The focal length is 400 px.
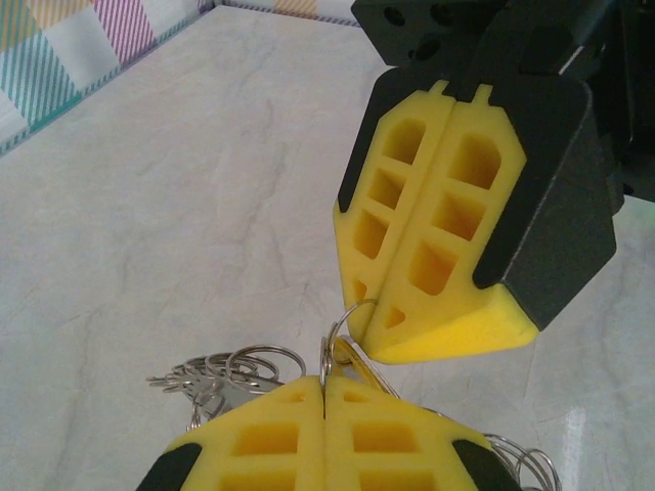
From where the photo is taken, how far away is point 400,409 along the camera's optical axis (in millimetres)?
74

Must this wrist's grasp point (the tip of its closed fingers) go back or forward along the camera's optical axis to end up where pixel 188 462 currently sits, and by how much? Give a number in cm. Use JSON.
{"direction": "back", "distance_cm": 3.4}

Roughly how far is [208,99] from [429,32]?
1.624ft

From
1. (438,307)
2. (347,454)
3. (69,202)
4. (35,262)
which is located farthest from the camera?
(69,202)

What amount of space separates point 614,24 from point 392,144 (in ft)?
0.152

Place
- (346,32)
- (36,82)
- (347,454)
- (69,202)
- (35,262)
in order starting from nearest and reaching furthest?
(347,454)
(35,262)
(69,202)
(36,82)
(346,32)

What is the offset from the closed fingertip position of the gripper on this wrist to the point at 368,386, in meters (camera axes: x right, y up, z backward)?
(0.009, 0.006, 0.009)

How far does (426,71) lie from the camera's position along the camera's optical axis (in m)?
0.091

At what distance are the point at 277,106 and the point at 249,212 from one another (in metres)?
0.187

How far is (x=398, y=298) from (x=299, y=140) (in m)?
0.413

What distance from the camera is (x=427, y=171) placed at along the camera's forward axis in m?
0.087

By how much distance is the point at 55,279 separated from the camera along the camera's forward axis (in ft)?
1.205

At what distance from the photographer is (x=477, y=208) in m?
0.078

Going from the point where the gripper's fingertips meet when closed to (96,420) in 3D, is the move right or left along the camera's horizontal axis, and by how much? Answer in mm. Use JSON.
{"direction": "left", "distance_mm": 164}

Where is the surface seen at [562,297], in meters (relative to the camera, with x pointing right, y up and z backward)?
(0.055, -0.011, -0.091)

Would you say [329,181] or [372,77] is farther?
[372,77]

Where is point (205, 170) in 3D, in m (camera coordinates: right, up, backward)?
(-0.131, 0.086, -0.451)

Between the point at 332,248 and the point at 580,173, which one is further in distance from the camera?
the point at 332,248

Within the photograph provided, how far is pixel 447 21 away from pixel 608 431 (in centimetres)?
29.6

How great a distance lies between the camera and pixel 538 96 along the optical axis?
0.231 feet

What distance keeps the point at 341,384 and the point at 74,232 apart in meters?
0.409

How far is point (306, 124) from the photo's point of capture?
49.7cm

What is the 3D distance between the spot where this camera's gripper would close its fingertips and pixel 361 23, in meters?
0.104

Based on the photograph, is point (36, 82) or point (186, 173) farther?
point (36, 82)

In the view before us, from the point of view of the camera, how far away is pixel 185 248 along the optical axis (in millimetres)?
384

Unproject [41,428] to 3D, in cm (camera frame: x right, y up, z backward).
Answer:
(-20.2, -13.1, -28.7)

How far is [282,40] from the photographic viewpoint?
63.6 centimetres
